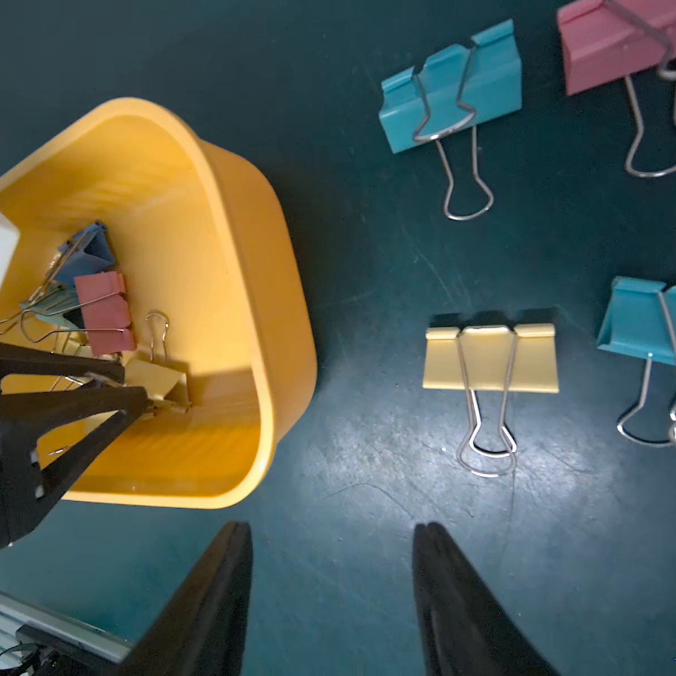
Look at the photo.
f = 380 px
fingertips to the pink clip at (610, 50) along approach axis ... 9 cm
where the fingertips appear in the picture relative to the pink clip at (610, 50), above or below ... below
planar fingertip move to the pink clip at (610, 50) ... 10 cm right / 11 cm up
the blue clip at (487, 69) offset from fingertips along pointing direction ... 10 cm
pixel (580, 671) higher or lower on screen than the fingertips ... lower
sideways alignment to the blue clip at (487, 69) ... 6 cm right
